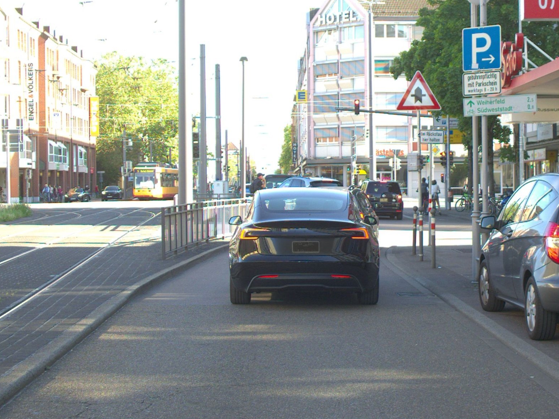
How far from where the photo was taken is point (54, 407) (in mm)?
8450

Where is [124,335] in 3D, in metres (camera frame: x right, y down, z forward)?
(-1.56, 1.26, 12.39)

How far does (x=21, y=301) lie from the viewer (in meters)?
15.3

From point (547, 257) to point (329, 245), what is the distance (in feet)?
11.0

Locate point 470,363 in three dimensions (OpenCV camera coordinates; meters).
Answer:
(1.65, 1.33, 10.60)

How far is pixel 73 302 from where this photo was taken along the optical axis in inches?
586

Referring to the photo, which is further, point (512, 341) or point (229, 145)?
point (229, 145)

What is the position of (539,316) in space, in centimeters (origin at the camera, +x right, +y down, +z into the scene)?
(246, 101, 1156)

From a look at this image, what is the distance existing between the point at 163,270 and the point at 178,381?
10276 mm

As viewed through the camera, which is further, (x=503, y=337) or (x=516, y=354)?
(x=503, y=337)

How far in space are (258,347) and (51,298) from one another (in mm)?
4986

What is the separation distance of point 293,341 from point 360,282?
244 cm

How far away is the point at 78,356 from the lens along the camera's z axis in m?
11.0

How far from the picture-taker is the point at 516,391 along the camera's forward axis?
30.0 ft

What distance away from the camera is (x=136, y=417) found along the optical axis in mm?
8052

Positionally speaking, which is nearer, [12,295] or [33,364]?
[33,364]

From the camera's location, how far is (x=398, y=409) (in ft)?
27.5

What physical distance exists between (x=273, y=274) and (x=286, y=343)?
2.62m

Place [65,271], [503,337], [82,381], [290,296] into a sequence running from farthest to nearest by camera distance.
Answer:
[65,271] → [290,296] → [503,337] → [82,381]

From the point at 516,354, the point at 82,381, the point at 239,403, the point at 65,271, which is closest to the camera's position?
the point at 239,403

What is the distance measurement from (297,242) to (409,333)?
212 cm

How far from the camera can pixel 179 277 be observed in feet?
63.9

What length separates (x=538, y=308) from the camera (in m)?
11.6
